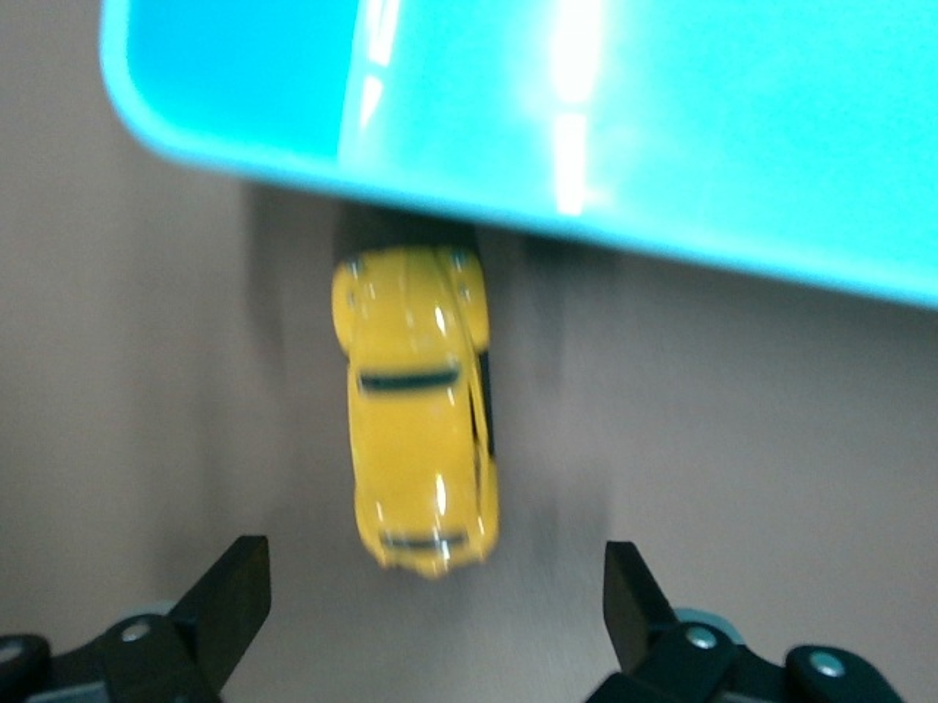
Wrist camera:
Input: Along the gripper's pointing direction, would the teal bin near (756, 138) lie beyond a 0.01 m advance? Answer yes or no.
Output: Yes
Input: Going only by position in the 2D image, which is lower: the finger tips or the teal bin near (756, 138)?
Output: The finger tips
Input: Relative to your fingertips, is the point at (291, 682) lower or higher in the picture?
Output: Lower
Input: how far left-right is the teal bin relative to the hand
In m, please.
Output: Right by 0.102 m
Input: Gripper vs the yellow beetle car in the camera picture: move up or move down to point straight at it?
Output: Up
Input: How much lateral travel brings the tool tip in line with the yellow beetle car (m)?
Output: Left by 0.009 m
